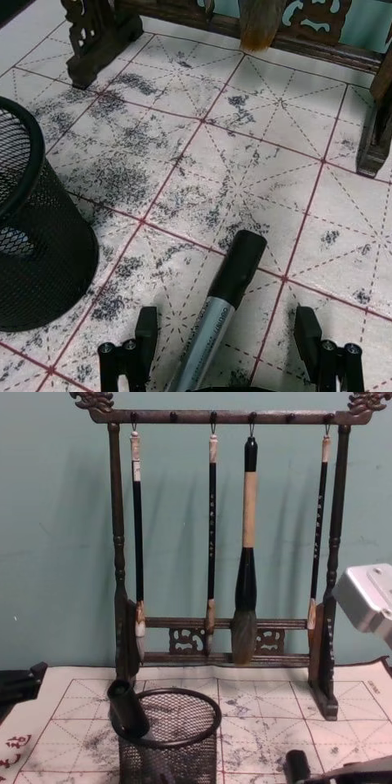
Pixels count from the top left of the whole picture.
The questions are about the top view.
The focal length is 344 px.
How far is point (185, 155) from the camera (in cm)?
25.8
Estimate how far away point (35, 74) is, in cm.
31.1
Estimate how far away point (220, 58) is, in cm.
32.1
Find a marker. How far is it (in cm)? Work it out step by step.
Position in the image: (215, 313)
Edge pixels: (203, 312), (229, 324)
Apparent size = √((229 - 203)² + (324 - 312)²) = 29 px
Actual size ≈ 1.6 cm
Distance from the camera = focal length × actual size / apparent size = 344 × 1.6 / 29 = 19.0 cm
